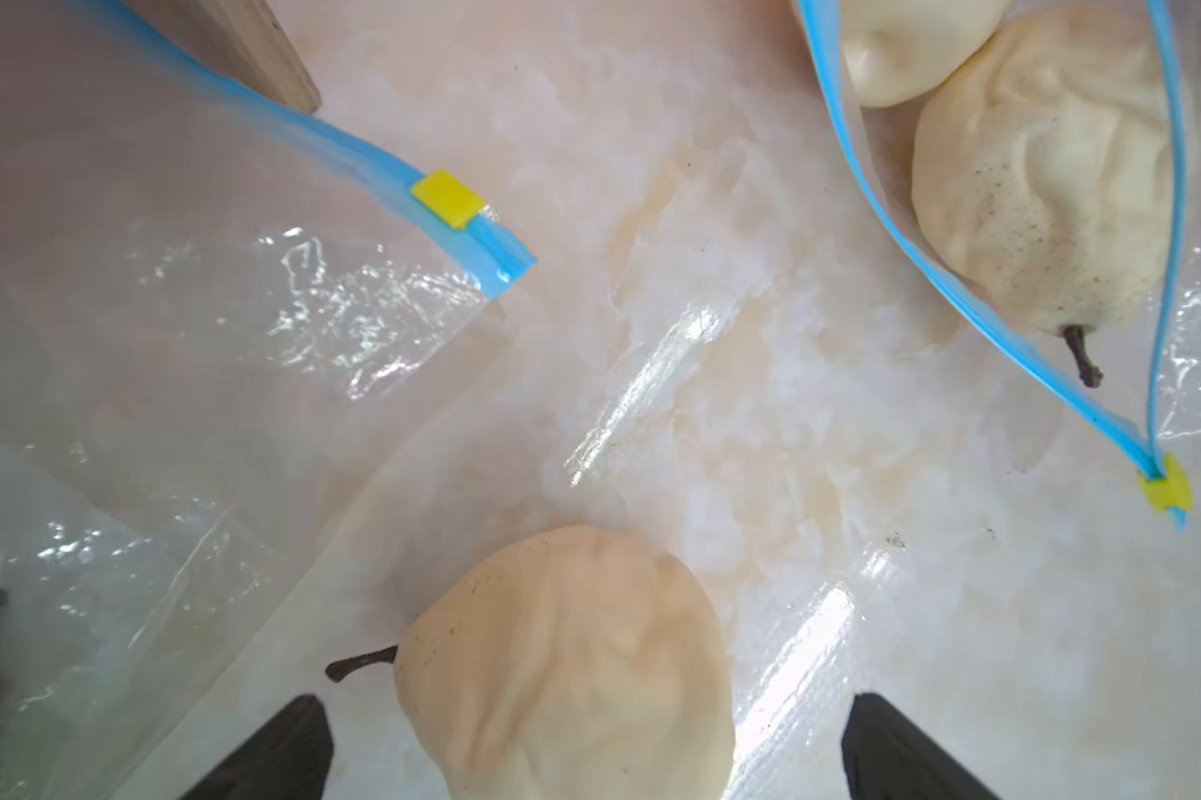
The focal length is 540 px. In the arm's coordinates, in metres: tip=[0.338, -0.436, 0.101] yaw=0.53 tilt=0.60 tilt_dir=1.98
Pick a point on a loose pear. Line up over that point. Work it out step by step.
Loose pear: at (565, 744)
Where the gripper would land: (583, 676)
Gap right in the image ≈ -0.004 m
Gap up in the image ≈ -0.013 m
Image right, in the arm's axes = (cos(yaw), sin(yaw)) = (cos(0.53), sin(0.53)) = (0.863, 0.506)
Image up, in the arm's axes = (-sin(yaw), cos(yaw)) = (-0.506, 0.863)
Move = gap right × image right + gap up × image up = -0.004 × (0.863, 0.506) + (-0.013) × (-0.506, 0.863) = (0.003, -0.013) m
New position = tip + move = (0.338, -0.436) + (0.003, -0.013) = (0.341, -0.449) m
Distance to move = √(0.003² + (-0.013)²) = 0.013 m
Lined up already (within 0.02 m)? 0.013 < 0.02, so yes
